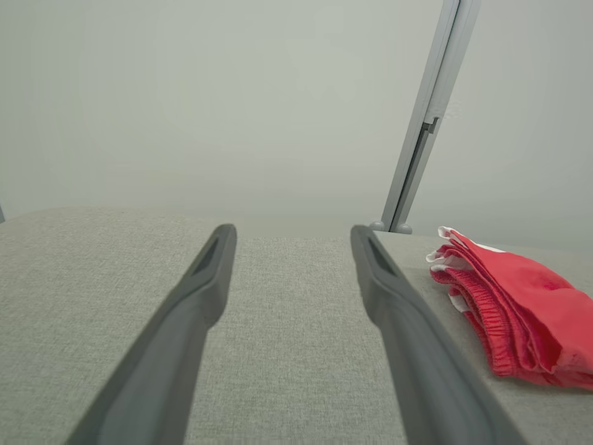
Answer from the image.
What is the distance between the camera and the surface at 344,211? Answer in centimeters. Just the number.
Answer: 73.4
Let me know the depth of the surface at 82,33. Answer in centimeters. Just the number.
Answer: 55.5
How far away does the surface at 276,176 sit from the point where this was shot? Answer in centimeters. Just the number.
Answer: 69.2
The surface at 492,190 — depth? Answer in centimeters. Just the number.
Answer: 70.4
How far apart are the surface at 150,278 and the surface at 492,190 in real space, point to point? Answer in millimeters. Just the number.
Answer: 746
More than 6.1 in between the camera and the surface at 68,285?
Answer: yes
